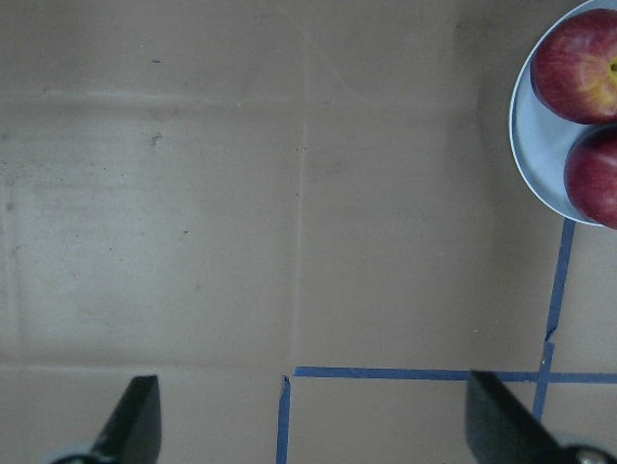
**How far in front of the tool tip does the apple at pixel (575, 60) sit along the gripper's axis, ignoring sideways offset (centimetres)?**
19.3

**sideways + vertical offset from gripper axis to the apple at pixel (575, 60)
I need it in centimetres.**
right 19.0 / up 13.4

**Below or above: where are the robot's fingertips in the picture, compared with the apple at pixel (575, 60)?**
below

